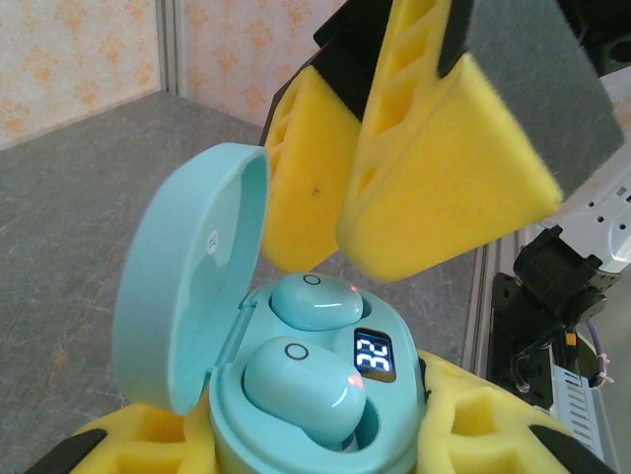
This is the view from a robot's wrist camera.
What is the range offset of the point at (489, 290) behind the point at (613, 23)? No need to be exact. 45 cm.
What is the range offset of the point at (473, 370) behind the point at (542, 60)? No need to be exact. 37 cm.
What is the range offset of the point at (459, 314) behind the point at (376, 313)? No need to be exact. 41 cm.
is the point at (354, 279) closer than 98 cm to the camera Yes.
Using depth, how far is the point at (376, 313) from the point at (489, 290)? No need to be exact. 52 cm.
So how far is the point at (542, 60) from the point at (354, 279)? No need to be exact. 45 cm.
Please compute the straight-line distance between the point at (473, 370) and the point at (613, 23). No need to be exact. 41 cm.
